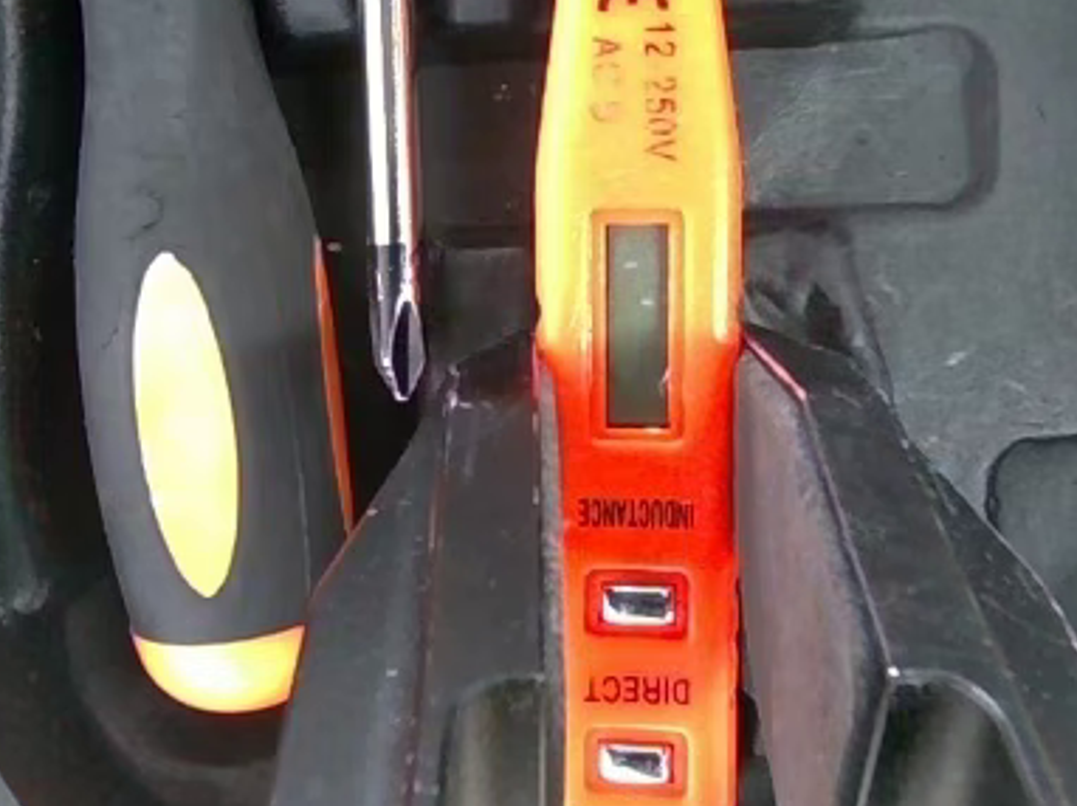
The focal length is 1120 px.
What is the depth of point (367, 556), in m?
0.068
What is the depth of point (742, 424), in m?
0.088
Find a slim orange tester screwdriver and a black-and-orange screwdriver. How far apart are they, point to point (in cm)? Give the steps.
Slim orange tester screwdriver: pixel (638, 176), depth ≈ 8.9 cm
Black-and-orange screwdriver: pixel (204, 333), depth ≈ 9.8 cm
Difference in the image plane ≈ 4.0 cm
Depth difference = 9.8 - 8.9 = 0.9 cm
Distance = √(difference in the image plane² + depth difference²) = √(4.0² + 0.9²) = 4.1 cm
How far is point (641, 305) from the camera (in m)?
0.089
